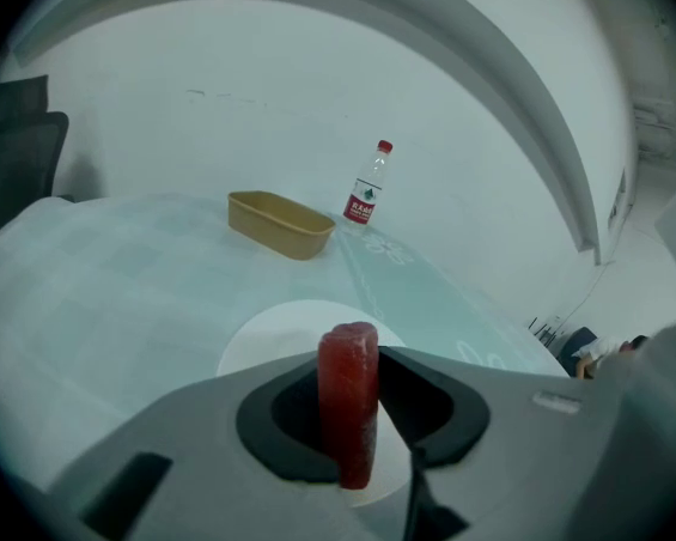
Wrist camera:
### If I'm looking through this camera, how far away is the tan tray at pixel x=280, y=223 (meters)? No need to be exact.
0.23 meters, roughly.

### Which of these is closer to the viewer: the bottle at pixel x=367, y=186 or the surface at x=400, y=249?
I'd say the bottle at pixel x=367, y=186.

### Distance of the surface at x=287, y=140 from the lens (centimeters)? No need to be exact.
Approximately 44 centimeters.

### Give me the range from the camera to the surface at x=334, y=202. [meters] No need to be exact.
Its depth is about 0.54 meters.

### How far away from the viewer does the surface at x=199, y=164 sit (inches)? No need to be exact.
It's roughly 17 inches from the lens.

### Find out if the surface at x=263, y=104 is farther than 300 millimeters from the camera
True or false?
True.

